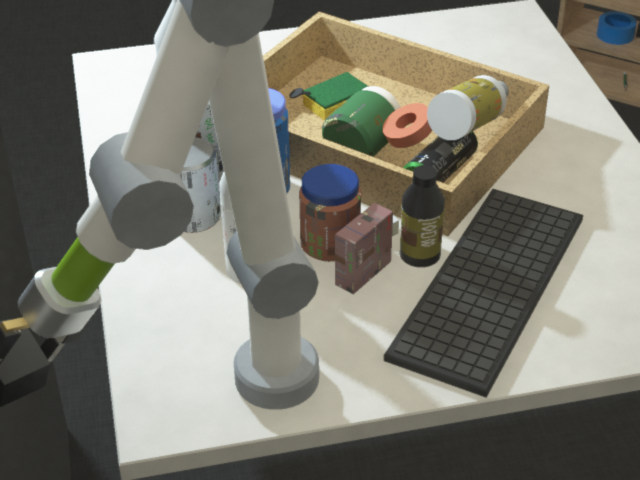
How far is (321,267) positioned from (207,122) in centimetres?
24.5

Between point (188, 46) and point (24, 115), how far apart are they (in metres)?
2.515

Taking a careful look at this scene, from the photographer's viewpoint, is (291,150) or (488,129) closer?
(291,150)

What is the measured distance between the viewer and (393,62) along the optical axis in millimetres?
1844

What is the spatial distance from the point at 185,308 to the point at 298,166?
0.300 meters

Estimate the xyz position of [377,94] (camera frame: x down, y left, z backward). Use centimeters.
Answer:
(-20.7, -8.2, -168.1)

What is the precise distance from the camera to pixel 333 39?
188.7cm

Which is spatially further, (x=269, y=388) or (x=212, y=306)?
(x=212, y=306)

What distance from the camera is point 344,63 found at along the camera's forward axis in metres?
1.902

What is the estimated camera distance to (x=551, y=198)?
5.367 feet

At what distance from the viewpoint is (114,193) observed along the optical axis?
102.5 cm

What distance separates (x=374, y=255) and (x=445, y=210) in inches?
5.01

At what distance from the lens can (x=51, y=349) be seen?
1.223m

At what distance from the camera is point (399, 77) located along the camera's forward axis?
6.083ft

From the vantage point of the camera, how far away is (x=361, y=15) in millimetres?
3836

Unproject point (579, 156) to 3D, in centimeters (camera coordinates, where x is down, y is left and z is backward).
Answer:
(-12.1, -37.5, -171.0)

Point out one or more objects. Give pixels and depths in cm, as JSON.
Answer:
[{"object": "box", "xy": [363, 248], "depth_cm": 145.9}, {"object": "jar", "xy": [326, 207], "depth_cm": 147.8}]

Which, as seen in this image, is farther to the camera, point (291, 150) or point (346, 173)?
point (291, 150)
